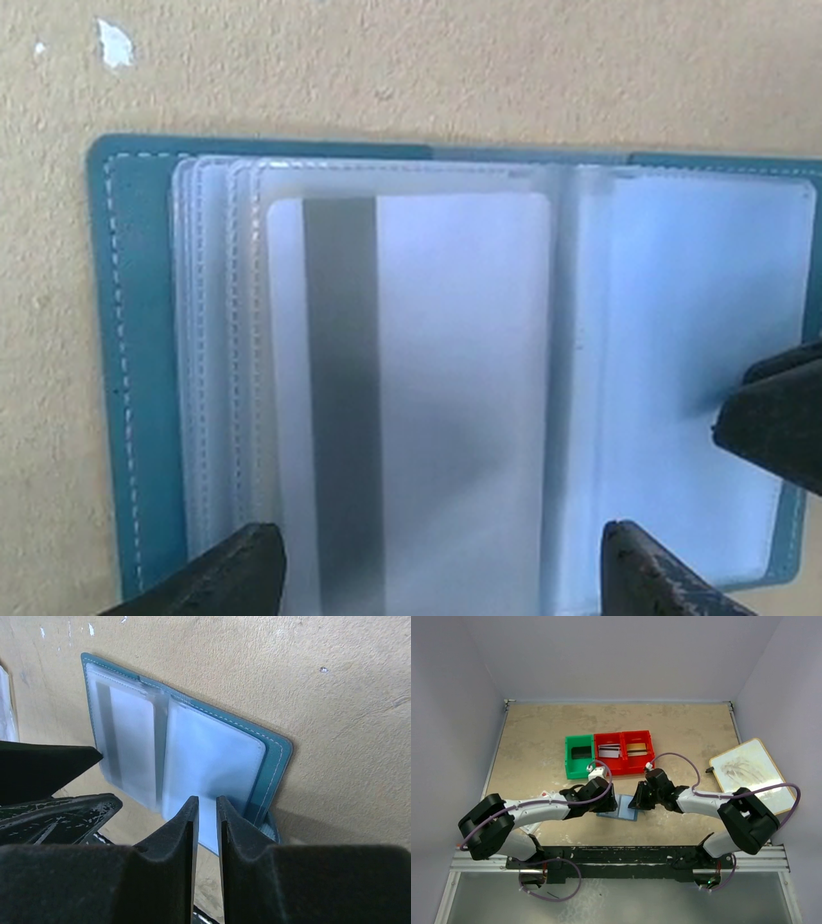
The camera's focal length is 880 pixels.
Q1. If you stretched a string from the silver-grey credit card at x=434, y=411 straight to point x=75, y=454, how long would it be? (Unit: centimetres)
A1. Just about 6.6 centimetres.

Q2. What's the camera depth reading for the silver-grey credit card at x=434, y=411? (Unit: centimetres)
A2. Depth: 17.5 centimetres.

Q3. Find the distance between point x=75, y=454 and the camera. (Unit: centimetres)
A3. Its depth is about 15.6 centimetres.

Q4. Distance of point x=489, y=0 from the lens? (Unit: centimetres)
A4. It's 16.8 centimetres away.

Q5. For this image, is the camera closer to point x=208, y=363 or not, when compared with point x=721, y=524?
A5. Yes.

